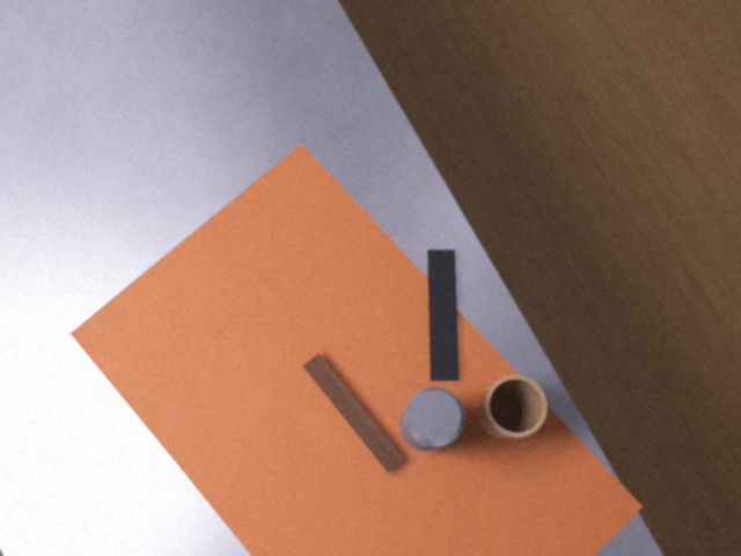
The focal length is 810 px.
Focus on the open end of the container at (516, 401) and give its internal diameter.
50 mm.
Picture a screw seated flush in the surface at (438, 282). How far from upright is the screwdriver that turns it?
0 deg.
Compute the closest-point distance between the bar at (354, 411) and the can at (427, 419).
13 mm.
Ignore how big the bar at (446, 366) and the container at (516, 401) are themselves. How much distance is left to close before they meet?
29 mm.
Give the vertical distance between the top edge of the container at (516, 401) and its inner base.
83 mm.
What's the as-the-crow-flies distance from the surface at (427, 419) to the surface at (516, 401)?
170 mm.
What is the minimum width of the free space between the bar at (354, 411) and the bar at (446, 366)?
74 mm.
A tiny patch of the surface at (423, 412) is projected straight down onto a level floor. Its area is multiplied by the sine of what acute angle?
90 deg.
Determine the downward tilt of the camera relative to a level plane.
76 deg.
